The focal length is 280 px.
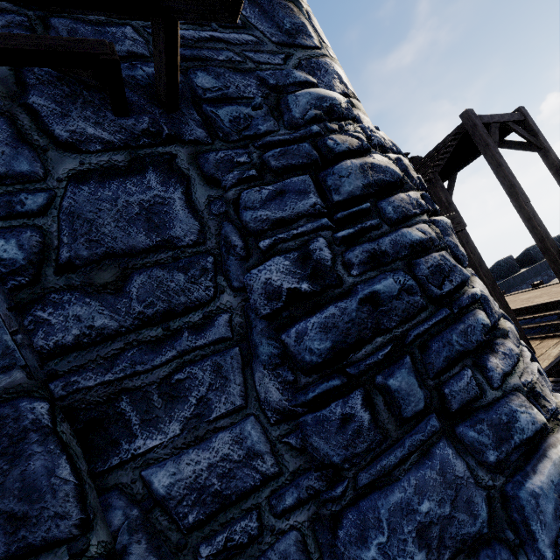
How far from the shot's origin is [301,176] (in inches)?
83.3

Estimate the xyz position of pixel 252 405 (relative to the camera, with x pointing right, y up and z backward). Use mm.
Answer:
(-163, -741, -1653)

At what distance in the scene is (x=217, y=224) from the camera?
1948mm

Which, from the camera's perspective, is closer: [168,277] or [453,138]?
[168,277]

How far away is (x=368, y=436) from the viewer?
164 cm

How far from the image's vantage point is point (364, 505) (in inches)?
61.7

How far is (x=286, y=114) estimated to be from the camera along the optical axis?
2400mm

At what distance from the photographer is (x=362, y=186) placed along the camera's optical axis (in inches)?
86.3

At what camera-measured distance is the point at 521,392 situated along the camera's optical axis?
204cm

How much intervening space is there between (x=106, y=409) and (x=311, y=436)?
113 centimetres

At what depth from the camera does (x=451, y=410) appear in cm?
188

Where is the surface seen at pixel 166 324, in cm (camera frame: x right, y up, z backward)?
(-66, -26, -164)

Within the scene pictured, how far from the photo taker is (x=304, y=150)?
2.22 m

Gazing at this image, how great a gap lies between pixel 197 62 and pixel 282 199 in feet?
4.85

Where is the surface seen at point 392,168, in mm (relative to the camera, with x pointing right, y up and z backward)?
(956, 949, -2381)

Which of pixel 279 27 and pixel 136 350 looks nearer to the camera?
pixel 136 350

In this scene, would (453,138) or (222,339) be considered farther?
(453,138)

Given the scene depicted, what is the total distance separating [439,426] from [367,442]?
1.80 ft

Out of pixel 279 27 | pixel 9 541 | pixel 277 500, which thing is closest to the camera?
pixel 9 541

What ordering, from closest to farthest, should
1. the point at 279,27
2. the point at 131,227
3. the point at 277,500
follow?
the point at 277,500, the point at 131,227, the point at 279,27

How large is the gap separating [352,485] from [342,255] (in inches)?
55.5

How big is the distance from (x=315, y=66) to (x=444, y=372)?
305 centimetres

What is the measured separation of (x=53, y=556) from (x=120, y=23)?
10.9 ft
